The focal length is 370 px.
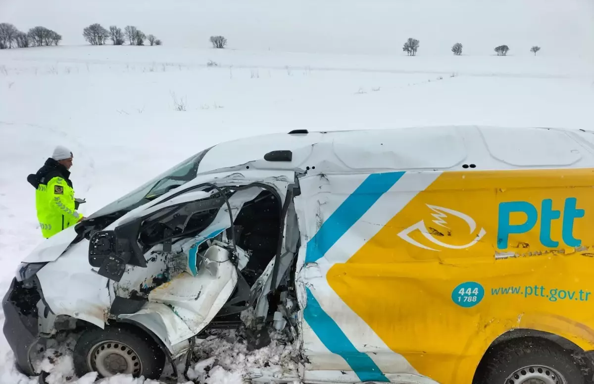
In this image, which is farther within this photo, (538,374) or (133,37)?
(133,37)

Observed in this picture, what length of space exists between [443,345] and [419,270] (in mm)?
518

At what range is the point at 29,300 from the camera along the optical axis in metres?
2.81

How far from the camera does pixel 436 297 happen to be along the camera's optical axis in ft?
8.04

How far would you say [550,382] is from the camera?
2.48 meters

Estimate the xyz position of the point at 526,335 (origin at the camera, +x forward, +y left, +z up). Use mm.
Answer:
(2432, -1510, -943)

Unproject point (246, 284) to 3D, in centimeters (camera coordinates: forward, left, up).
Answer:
(301, 41, -75)

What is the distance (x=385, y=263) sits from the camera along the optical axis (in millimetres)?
2514

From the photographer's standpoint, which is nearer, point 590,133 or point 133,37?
point 590,133

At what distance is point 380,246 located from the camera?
2533mm

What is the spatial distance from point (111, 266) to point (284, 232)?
124cm

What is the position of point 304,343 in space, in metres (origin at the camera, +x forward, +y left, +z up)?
(2.61, -0.05, -1.06)

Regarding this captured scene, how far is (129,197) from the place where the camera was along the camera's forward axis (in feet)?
10.6

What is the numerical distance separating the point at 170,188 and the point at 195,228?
0.43 meters

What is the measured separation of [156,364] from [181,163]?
176cm

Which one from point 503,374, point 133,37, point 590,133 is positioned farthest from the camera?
point 133,37

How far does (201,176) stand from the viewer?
3045 millimetres

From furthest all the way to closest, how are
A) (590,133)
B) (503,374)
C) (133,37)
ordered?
(133,37), (590,133), (503,374)

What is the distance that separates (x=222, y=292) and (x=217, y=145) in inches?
55.3

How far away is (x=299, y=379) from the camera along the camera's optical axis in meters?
2.71

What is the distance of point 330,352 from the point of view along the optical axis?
2.58 metres

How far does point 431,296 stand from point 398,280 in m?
0.23
